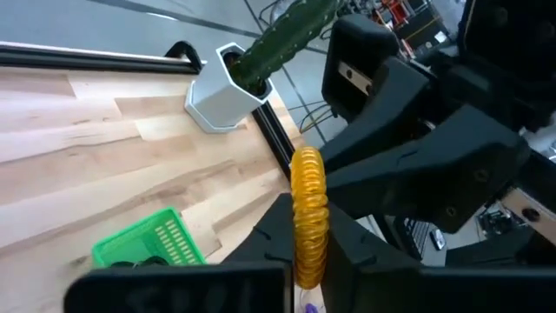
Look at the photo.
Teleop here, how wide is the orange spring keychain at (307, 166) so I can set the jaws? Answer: roughly 10 mm
